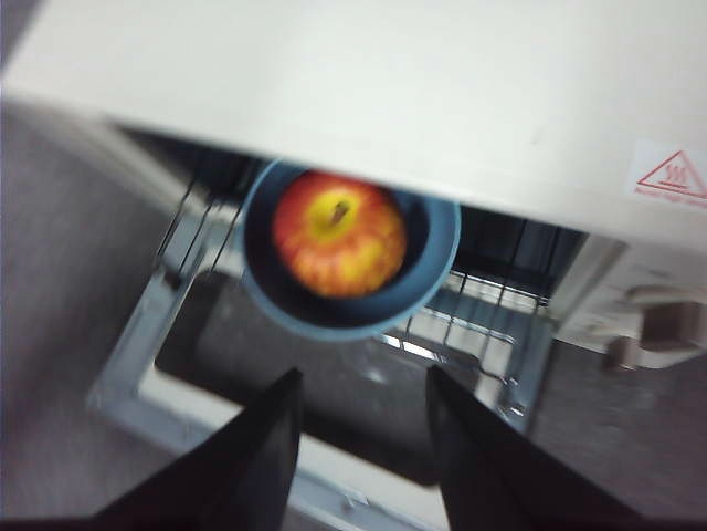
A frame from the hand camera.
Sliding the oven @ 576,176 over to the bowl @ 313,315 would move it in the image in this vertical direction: down.
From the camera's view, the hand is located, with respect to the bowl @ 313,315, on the right.
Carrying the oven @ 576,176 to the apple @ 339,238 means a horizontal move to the left in the frame.
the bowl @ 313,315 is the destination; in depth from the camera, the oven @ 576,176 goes farther
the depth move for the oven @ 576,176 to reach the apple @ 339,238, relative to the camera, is farther
